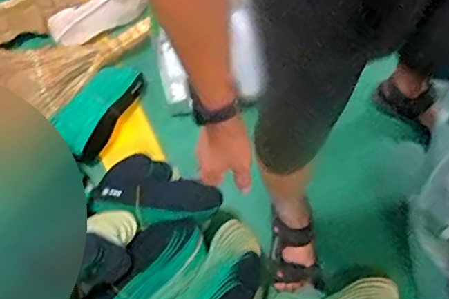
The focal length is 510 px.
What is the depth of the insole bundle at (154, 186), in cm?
106.3
